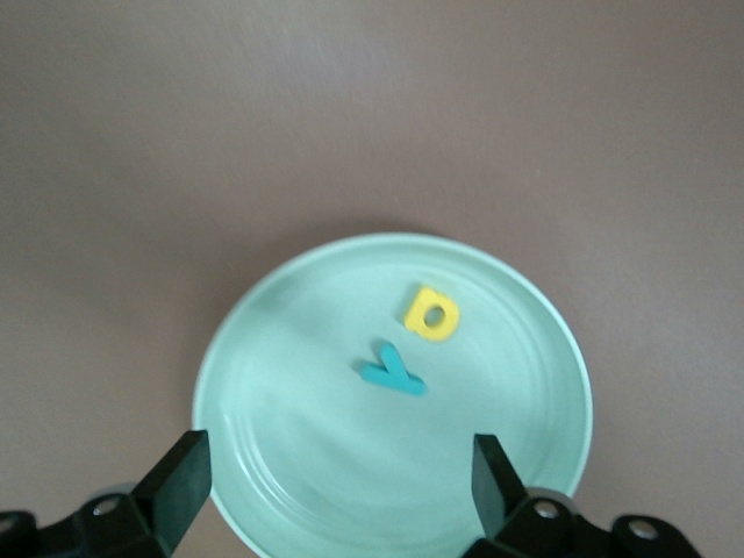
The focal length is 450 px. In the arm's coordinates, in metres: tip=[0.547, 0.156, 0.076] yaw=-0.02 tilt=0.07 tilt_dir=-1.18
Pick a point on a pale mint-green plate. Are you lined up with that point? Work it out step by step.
Pale mint-green plate: pixel (334, 464)
Spot straight below the gripper: (349, 369)
Error right in the picture ≈ -0.009 m
Error up in the picture ≈ -0.056 m
Picture right, in the arm's axes = (cos(yaw), sin(yaw)) = (cos(-0.02), sin(-0.02)) = (1.000, -0.020)
Picture up, in the arm's axes = (-sin(yaw), cos(yaw)) = (0.020, 1.000)
Move = error right × picture right + error up × picture up = -0.009 × (1.000, -0.020) + (-0.056) × (0.020, 1.000) = (-0.010, -0.056) m
Target = tip + move = (0.547, 0.156) + (-0.010, -0.056) = (0.537, 0.100) m
Distance to move = √((-0.010)² + (-0.056)²) = 0.057 m
Lined up (within 0.02 m)? 0.057 ≥ 0.02, so no
